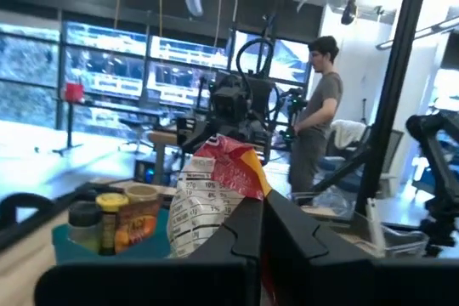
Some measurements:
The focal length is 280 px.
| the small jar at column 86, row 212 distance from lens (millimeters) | 399 |
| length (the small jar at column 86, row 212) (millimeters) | 66 |
